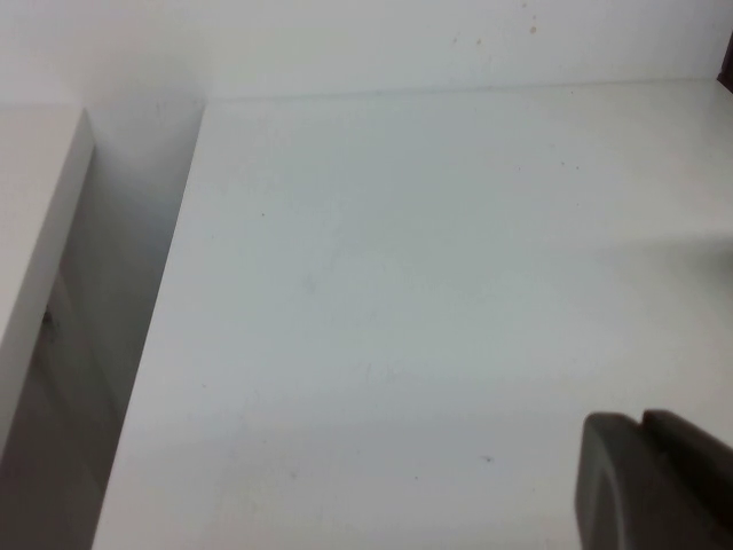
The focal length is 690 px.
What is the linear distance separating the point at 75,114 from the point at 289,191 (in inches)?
7.70

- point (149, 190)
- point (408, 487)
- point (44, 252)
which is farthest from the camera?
point (149, 190)

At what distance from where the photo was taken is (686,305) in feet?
1.20

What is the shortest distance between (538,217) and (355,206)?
0.11 meters

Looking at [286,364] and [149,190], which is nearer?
[286,364]

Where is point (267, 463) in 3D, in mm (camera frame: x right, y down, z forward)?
(-39, 75, 290)

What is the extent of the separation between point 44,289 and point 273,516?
0.709ft

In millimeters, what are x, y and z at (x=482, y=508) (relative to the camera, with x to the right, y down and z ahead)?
(48, 89, 275)

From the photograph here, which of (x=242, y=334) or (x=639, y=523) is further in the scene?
(x=242, y=334)

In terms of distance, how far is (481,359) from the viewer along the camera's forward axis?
0.34 m

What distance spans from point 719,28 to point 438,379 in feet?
1.33

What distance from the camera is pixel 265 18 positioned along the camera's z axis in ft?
1.64

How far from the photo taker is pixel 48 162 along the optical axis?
1.537 ft

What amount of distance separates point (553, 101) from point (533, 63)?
35mm

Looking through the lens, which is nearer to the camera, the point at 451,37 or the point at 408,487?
the point at 408,487

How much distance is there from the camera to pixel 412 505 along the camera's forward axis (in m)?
0.28

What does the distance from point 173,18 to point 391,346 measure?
303 millimetres

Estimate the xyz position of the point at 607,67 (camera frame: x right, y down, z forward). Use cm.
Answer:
(19.5, -17.2, 55.4)

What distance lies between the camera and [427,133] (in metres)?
0.50

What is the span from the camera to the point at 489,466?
0.29 meters

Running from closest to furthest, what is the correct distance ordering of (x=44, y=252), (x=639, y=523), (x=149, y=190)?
(x=639, y=523)
(x=44, y=252)
(x=149, y=190)

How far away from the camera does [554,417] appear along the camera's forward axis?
30.9 cm

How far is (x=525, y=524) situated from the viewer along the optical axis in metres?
0.27
